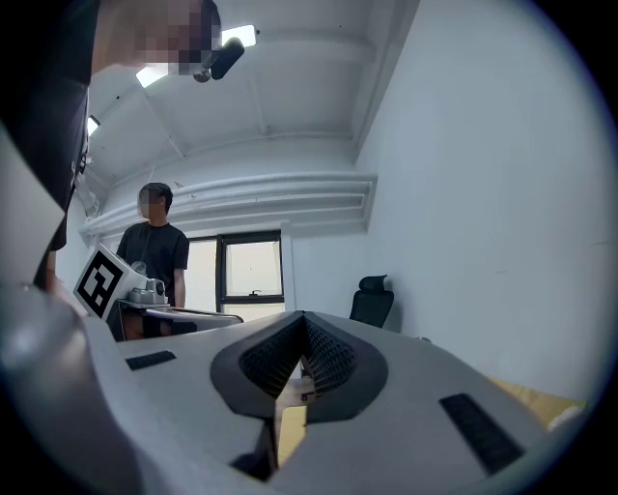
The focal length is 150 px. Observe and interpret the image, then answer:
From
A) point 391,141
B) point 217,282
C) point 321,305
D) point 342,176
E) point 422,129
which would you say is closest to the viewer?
point 422,129

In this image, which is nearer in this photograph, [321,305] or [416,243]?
[416,243]

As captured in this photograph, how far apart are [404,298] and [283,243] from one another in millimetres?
1346

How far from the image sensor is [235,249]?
76.92 inches

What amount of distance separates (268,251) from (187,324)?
189.6 centimetres

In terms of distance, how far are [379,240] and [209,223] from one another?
2099 millimetres

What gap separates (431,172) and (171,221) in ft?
9.48

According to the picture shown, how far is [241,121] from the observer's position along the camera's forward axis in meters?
1.68

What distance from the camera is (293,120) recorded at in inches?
71.08

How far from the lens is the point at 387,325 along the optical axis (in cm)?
130.3

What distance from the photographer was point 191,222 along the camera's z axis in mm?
1715

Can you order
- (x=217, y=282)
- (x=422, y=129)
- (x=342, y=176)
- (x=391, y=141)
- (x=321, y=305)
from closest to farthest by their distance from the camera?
(x=422, y=129) < (x=391, y=141) < (x=342, y=176) < (x=321, y=305) < (x=217, y=282)

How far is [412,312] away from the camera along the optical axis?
0.95 meters

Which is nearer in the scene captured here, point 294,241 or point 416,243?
point 416,243

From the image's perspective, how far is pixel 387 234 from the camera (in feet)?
4.23

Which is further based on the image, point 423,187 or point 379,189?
point 379,189

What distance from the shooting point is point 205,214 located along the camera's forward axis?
169.8cm

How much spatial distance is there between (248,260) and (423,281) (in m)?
1.96

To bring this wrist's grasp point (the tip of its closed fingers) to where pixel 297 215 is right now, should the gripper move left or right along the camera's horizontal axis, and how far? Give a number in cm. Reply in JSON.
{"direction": "left", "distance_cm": 10.0}

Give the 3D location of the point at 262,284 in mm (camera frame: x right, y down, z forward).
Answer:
(-594, 553, 1865)

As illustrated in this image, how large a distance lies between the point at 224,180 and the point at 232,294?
4.747 feet

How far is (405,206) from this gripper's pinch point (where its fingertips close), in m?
1.23

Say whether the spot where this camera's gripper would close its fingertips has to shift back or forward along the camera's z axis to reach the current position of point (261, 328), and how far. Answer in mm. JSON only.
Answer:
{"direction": "back", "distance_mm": 26}

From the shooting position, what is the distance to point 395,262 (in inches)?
46.91

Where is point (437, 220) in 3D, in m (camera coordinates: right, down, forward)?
(0.801, -0.137, 0.705)

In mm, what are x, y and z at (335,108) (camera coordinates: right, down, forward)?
(424, -1964, 1653)

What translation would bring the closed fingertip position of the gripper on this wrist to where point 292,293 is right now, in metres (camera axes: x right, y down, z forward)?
(-0.151, 0.493, 1.430)
